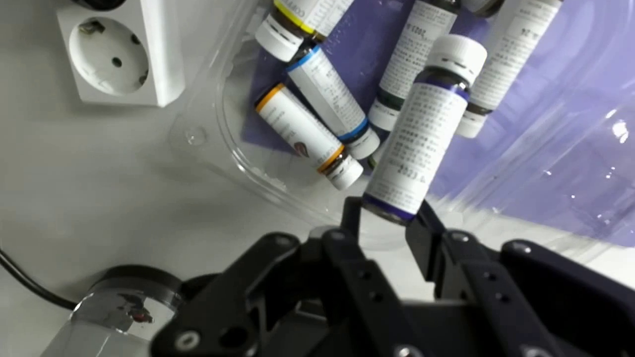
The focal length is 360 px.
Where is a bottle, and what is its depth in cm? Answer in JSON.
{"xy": [435, 104], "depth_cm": 14.8}
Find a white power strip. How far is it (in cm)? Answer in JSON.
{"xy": [122, 40], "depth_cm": 20.5}
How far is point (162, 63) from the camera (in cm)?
20.1
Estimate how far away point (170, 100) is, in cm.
21.4
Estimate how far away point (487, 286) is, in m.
0.09
